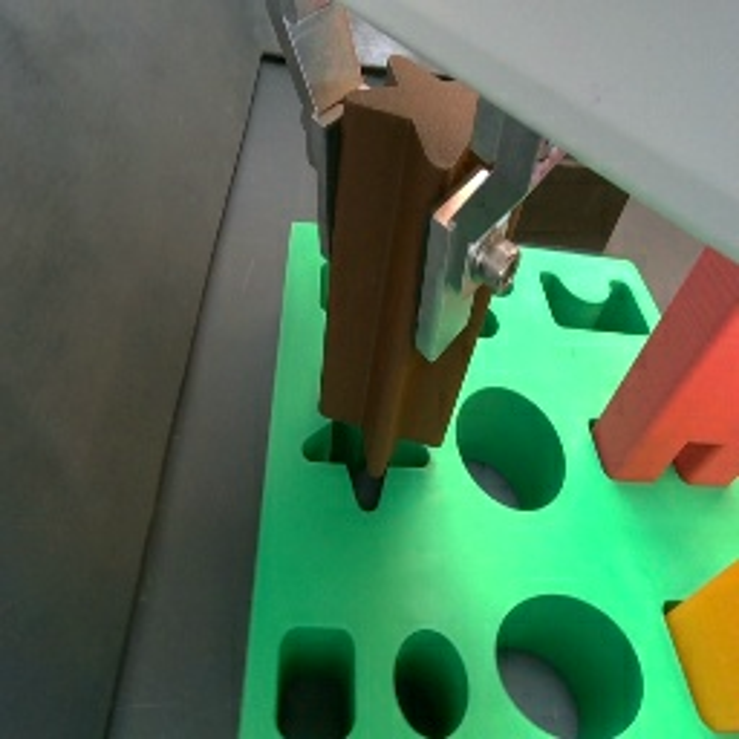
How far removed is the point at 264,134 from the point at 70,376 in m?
0.285

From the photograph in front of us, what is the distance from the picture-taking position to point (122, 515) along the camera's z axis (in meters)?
0.206

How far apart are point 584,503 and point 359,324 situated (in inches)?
4.80

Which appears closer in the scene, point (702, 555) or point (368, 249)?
point (368, 249)

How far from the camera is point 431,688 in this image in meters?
0.187

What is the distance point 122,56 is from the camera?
0.989 ft

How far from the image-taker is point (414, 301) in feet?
0.469

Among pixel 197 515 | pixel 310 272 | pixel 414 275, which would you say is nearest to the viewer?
pixel 414 275

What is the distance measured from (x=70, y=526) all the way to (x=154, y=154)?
7.69 inches

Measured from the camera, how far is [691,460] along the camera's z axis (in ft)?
0.686

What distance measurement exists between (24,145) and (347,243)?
18.7cm

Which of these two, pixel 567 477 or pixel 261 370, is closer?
pixel 567 477

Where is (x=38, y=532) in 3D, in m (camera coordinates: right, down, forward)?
(-0.125, 0.047, 0.174)

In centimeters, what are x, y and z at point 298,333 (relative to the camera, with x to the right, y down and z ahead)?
(-3.2, -1.5, 23.3)

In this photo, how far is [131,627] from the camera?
199 mm

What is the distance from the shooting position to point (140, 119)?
297 mm

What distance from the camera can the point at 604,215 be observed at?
0.376 m

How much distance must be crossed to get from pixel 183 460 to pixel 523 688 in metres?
0.190

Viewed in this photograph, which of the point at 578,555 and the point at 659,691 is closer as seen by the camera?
the point at 659,691

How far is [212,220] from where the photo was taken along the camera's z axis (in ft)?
1.089

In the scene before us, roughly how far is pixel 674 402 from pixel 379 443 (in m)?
0.117

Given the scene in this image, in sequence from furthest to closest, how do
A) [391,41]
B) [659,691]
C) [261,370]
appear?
[391,41], [261,370], [659,691]

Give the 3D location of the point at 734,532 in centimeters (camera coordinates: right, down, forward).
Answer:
(16.8, 5.4, 20.1)
